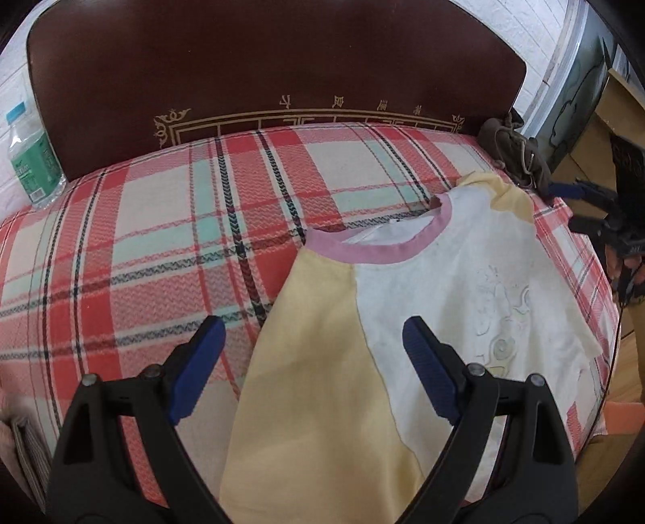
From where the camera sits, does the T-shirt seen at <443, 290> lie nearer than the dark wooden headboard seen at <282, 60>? yes
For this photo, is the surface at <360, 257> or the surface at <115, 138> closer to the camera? surface at <360, 257>
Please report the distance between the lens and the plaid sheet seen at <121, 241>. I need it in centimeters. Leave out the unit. 16.5
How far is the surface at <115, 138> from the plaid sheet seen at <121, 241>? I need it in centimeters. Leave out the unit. 15.8
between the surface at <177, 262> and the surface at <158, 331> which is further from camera surface at <177, 262>
